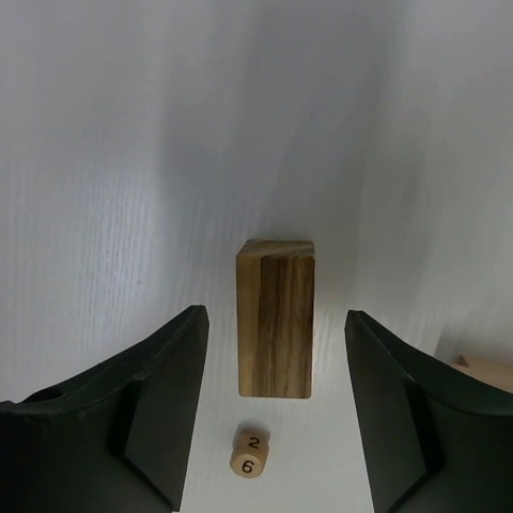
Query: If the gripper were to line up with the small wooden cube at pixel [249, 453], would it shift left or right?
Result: Left.
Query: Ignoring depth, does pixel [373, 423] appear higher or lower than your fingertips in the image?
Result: Lower.
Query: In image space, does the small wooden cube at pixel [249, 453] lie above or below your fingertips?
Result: Below.
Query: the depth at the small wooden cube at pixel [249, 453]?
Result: 19.6 centimeters.
